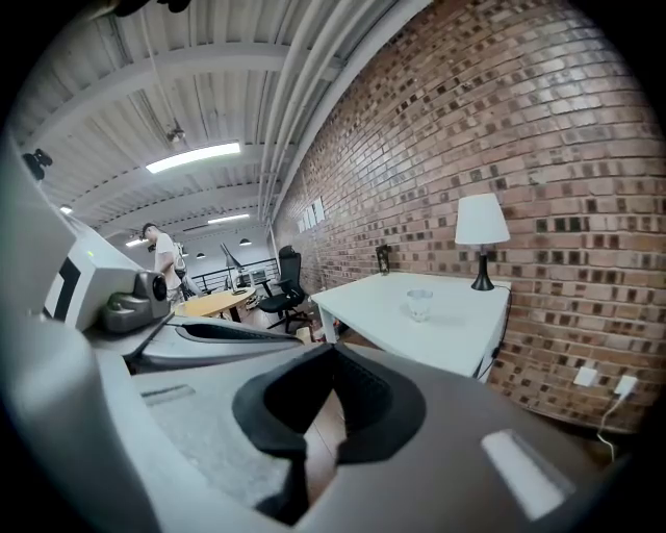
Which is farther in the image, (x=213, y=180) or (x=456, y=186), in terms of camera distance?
(x=213, y=180)

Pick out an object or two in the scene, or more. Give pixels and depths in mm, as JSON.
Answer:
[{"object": "cup", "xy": [420, 304], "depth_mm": 399}]

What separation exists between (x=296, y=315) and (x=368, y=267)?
1402 mm

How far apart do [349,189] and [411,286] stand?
1027 millimetres

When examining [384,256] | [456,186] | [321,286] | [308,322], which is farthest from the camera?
[321,286]

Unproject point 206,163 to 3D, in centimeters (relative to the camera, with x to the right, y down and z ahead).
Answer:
(-207.3, -164.1, 187.5)

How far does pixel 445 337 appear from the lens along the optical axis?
1.083 feet

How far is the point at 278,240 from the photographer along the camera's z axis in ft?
14.910

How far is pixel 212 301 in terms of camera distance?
1.229 m

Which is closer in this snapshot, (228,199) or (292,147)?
(292,147)

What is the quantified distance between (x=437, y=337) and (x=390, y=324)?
15.0 centimetres

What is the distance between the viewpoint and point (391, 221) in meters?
1.017

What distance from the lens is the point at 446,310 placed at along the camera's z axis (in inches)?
17.63

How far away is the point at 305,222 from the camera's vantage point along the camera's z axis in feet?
8.247

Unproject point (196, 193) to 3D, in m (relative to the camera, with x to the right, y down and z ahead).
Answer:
(-3.417, -1.776, 2.953)

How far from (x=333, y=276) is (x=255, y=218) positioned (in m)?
3.898

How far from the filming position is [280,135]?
5.449 ft

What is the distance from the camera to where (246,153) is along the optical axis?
211.9 centimetres
